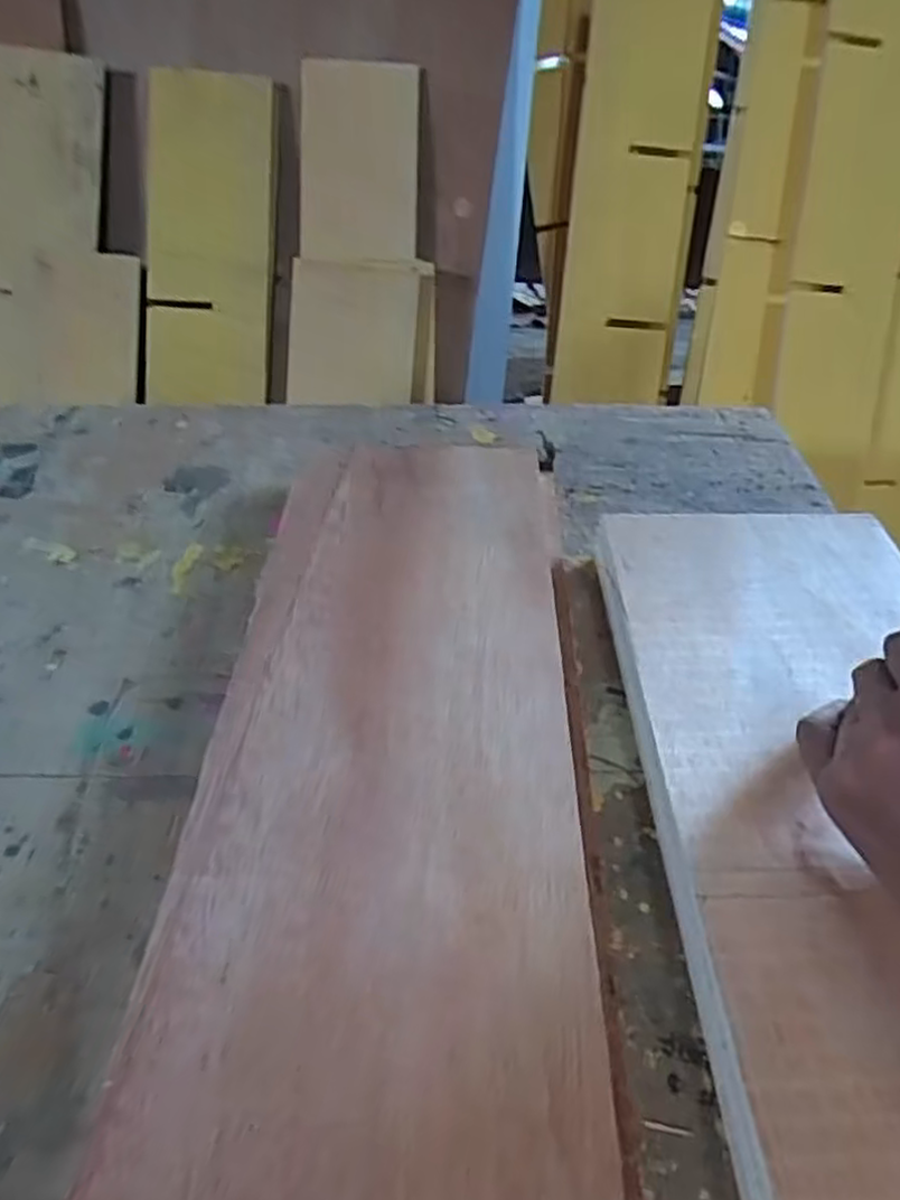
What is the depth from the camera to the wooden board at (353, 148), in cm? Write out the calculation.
Opposite edges: (361, 61), (357, 262)
Actual size across the line of sight ≈ 34.3 cm
Size in the image = sqrt((361 - 357)^2 + (262 - 61)^2) = 201 px
Focal length ≈ 770 px
Distance = focal length * actual size / size in the image = 770 * 34.3 / 201 = 131.4 cm
